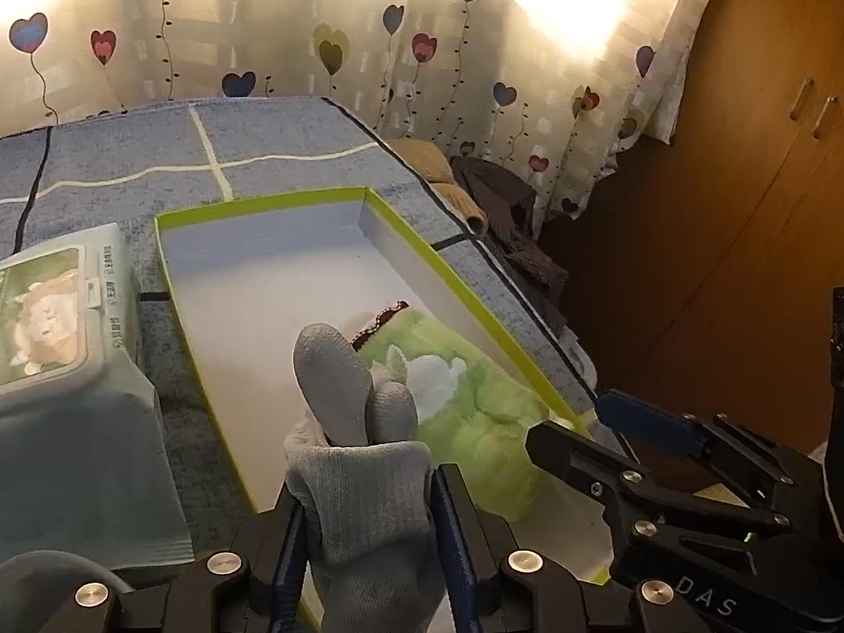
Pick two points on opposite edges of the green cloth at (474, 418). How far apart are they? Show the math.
True size ≈ 10.4 cm
Edge pixels: (382, 325), (542, 486)
Apparent size = sqrt((542 - 382)^2 + (486 - 325)^2) = 227 px
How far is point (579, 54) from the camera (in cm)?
58.9
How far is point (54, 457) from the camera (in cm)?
11.4
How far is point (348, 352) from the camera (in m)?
0.108
